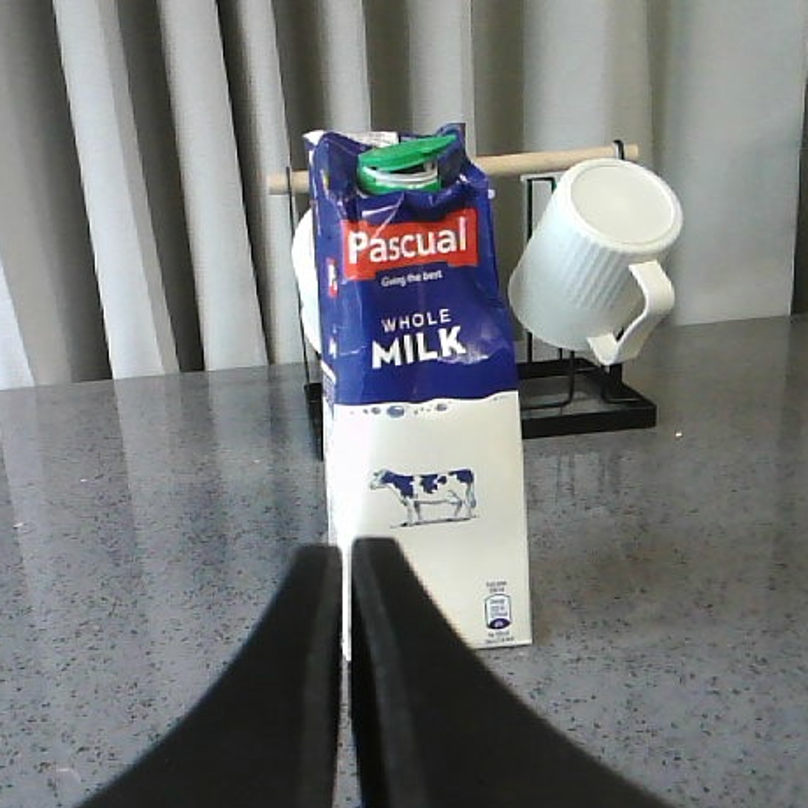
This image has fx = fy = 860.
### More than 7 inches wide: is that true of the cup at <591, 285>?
No

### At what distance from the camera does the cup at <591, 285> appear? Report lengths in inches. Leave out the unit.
20

